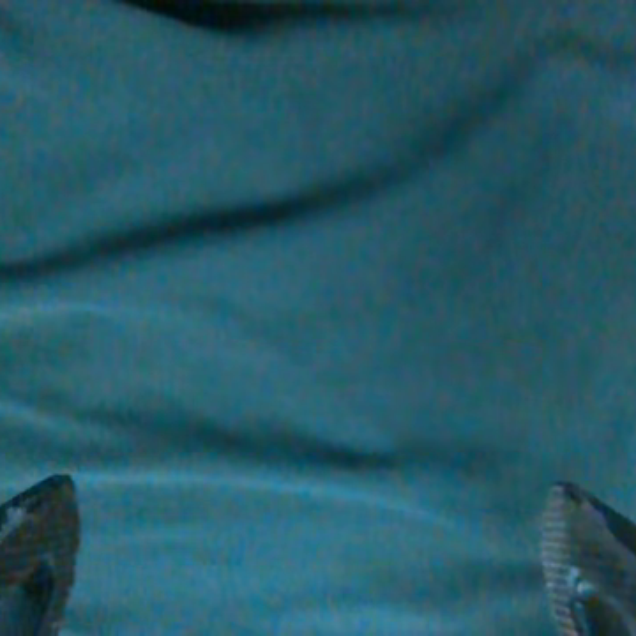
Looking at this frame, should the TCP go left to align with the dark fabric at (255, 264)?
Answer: Yes.
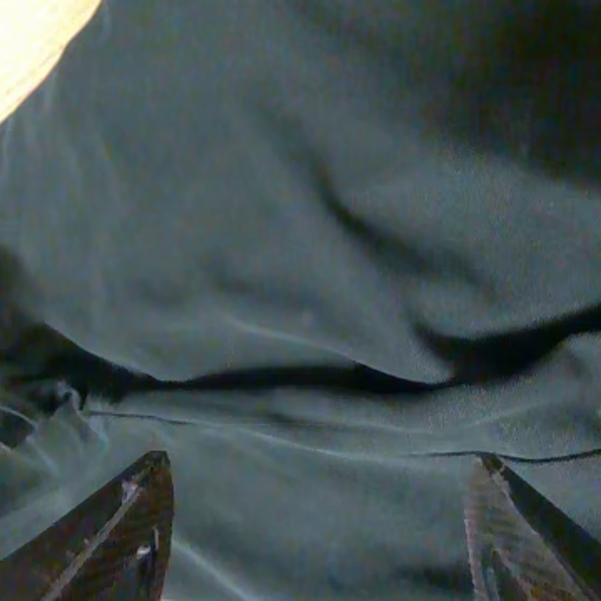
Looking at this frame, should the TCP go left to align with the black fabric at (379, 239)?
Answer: No.
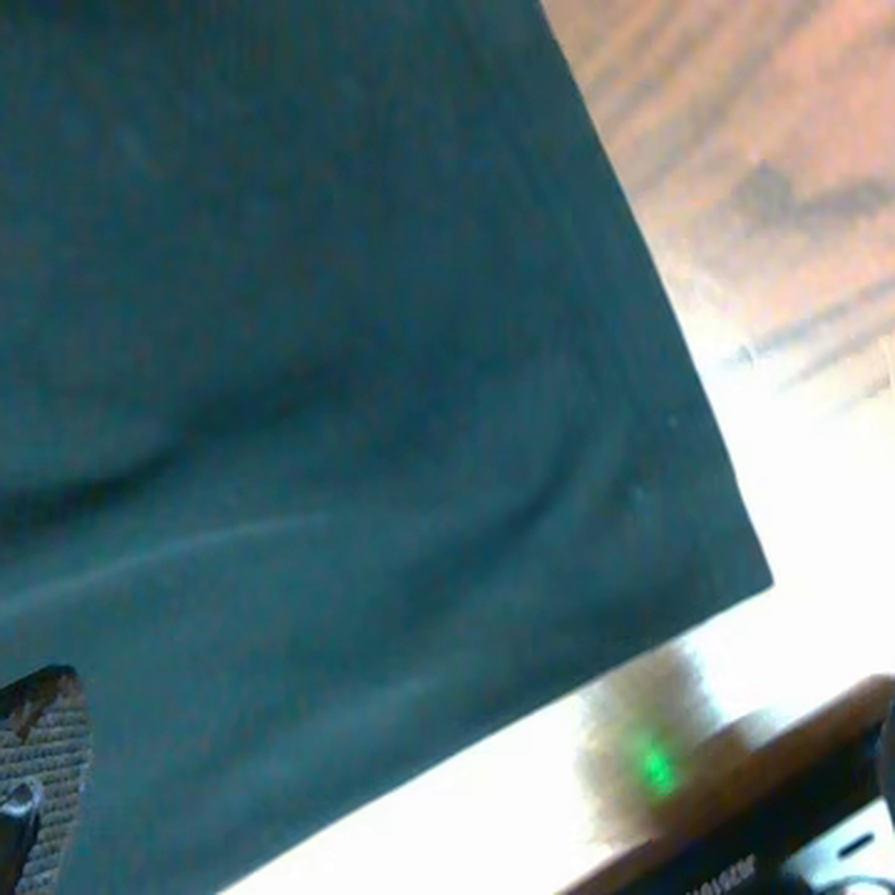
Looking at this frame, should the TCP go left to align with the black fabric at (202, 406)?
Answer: Yes.
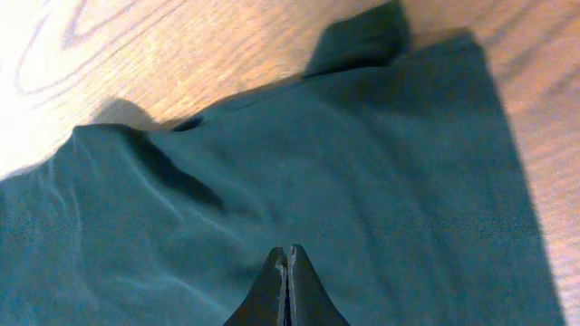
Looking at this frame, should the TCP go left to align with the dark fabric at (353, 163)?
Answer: No.
